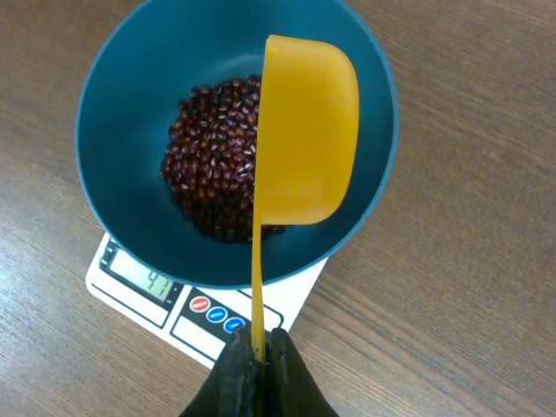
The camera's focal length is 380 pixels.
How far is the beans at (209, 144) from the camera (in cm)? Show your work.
Real size ≈ 10.4 cm
Opposite edges: (204, 235), (213, 85)
Size in pixels = √((213 - 204)² + (235 - 85)²) = 150 px
Distance from the camera = focal length · real size / size in pixels = 380 · 10.4 / 150 = 26.3 cm
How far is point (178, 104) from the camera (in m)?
0.262
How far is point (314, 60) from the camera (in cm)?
11.5
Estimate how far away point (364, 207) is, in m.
0.182
